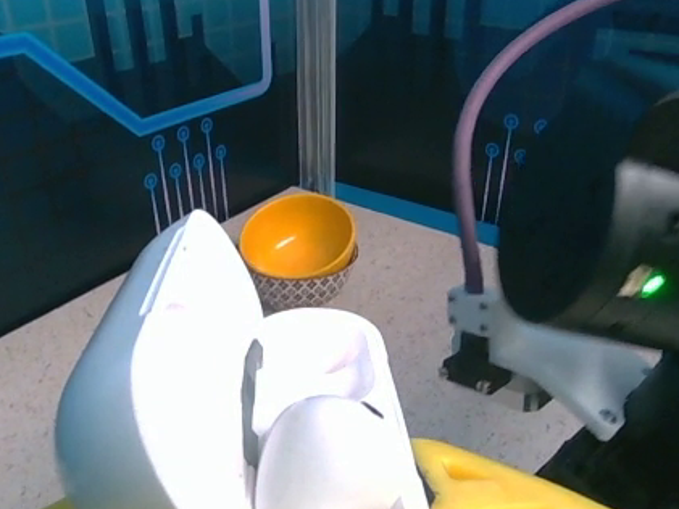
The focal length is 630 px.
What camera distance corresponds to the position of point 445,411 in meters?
0.504

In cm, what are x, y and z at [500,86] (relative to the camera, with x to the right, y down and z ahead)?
(18.6, -19.5, 72.8)

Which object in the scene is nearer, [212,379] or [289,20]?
[212,379]

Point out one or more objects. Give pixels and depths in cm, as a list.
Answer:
- white charging case (289, 472): 6.1 cm

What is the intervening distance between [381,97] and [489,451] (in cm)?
50.5

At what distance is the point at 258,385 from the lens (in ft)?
0.277

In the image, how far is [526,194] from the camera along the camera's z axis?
17.7 cm

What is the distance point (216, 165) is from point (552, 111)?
1.303 feet

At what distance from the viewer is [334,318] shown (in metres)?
0.104

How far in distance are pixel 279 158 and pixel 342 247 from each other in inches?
11.78

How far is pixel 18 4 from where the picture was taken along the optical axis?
0.517 meters

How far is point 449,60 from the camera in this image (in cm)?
75.1

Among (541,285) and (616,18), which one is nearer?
(541,285)

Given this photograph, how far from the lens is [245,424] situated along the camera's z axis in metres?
0.072

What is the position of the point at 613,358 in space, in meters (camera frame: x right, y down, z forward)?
(0.105, 0.040, 0.243)

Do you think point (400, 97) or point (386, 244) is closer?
point (386, 244)

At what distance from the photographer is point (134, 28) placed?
617 mm

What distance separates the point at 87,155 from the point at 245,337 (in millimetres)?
588
